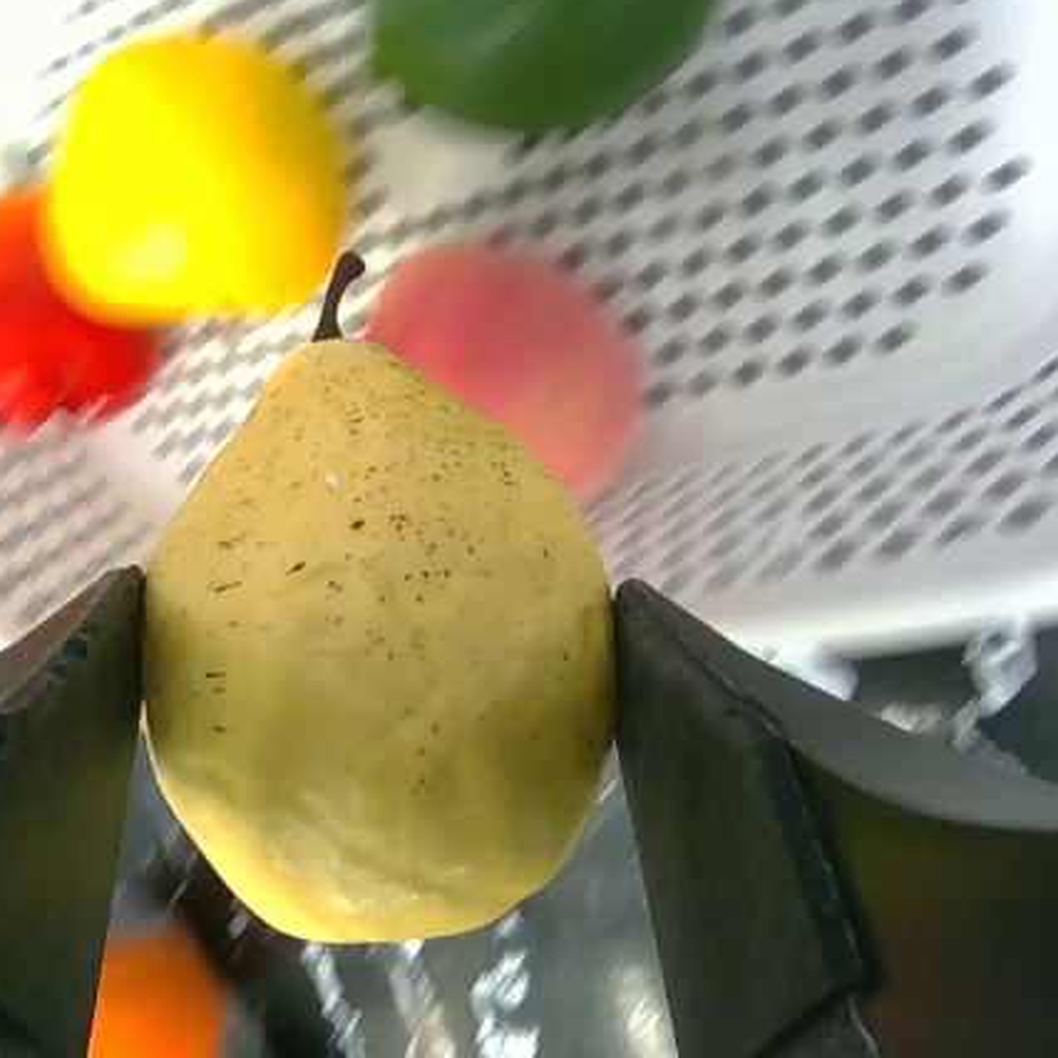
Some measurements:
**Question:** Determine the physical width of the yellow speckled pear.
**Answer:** The yellow speckled pear is approximately 0.070 m in width.

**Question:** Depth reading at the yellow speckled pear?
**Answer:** From the lens, the yellow speckled pear is about 0.121 m away.

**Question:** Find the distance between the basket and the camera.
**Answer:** The basket has a depth from the camera of 0.241 m.

